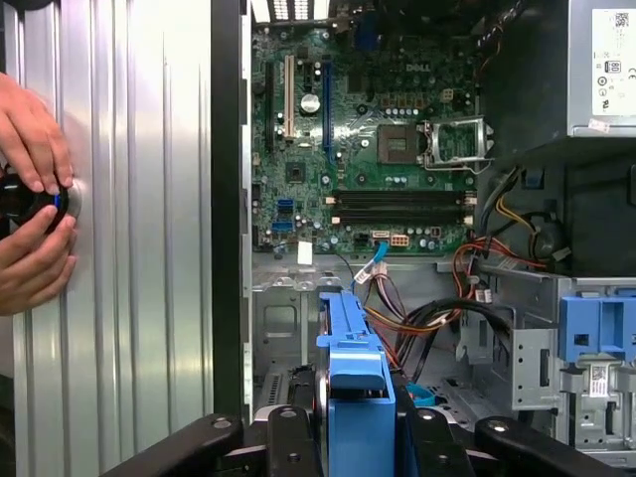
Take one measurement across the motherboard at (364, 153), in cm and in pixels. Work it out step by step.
Actual span: about 23.2 cm
Endpoints: (363, 253), (366, 36)
Span in pixels = sqrt((366 - 363)^2 + (253 - 36)^2) = 217 px
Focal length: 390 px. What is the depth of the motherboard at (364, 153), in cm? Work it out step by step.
Distance from the camera = focal length * actual span / span in pixels = 390 * 23.2 / 217 = 41.7 cm
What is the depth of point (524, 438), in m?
0.10
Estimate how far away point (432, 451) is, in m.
0.09
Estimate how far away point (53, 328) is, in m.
0.43
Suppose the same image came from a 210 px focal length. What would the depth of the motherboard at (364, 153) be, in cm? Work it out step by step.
Distance from the camera = focal length * actual span / span in pixels = 210 * 23.2 / 217 = 22.5 cm
